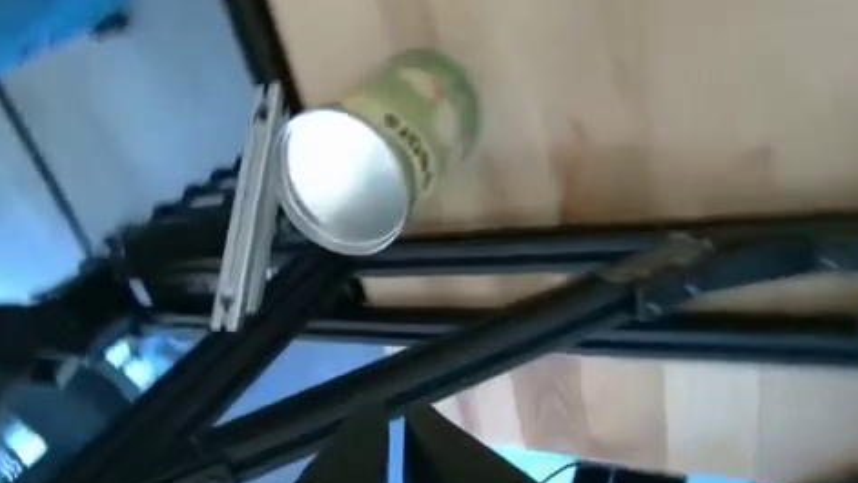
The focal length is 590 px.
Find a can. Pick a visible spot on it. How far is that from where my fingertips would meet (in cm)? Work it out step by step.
Where the fingertips would meet: pixel (405, 421), depth ≈ 10.9 cm
Can: pixel (370, 150), depth ≈ 24.9 cm
Forward = object depth − fingertip depth = 24.9 − 10.9 = 14.0 cm
Right of the fingertips ≈ -0.1 cm
Down from the fingertips ≈ -9.0 cm
Total distance = √(forward² + right² + down²) = √(14.0² + (-0.1)² + (-9.0)²) = 16.6 cm
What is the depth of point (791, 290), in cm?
27.2
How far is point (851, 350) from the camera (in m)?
0.262
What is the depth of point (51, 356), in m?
0.484
